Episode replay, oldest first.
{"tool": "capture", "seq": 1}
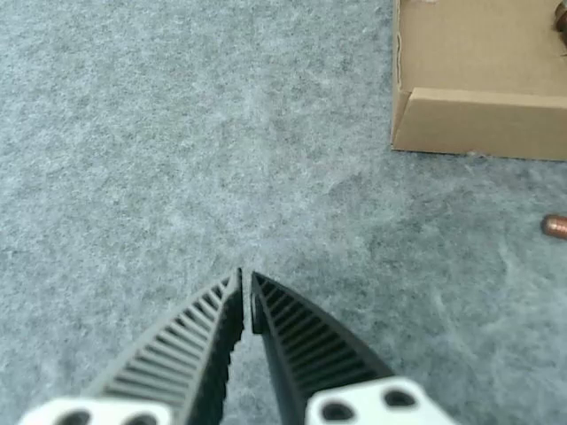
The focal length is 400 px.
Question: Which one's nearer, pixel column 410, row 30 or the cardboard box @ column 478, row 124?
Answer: cardboard box @ column 478, row 124

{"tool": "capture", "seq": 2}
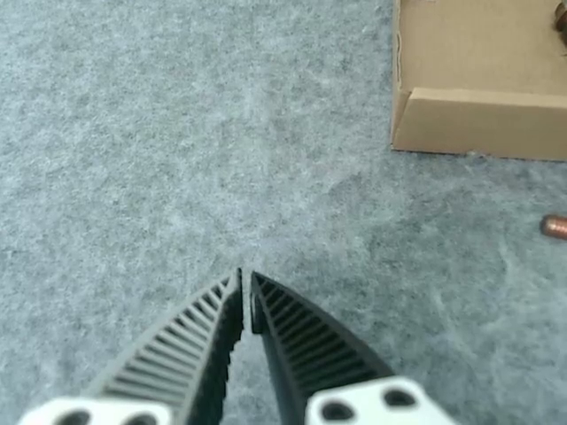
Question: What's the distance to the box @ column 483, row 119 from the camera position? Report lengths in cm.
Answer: 16.7

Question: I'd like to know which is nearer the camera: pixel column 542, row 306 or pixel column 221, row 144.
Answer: pixel column 542, row 306

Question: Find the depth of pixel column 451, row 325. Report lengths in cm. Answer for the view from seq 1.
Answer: 16.1

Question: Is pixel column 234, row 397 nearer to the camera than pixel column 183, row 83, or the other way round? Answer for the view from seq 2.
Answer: pixel column 234, row 397

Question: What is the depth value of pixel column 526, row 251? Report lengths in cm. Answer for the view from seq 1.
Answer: 17.0

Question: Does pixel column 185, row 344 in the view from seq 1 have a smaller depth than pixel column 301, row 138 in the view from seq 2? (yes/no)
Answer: Yes.

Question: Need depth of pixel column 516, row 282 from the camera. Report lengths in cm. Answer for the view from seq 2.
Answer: 16.8

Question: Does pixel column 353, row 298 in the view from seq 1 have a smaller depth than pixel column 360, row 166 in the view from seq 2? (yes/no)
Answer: Yes.

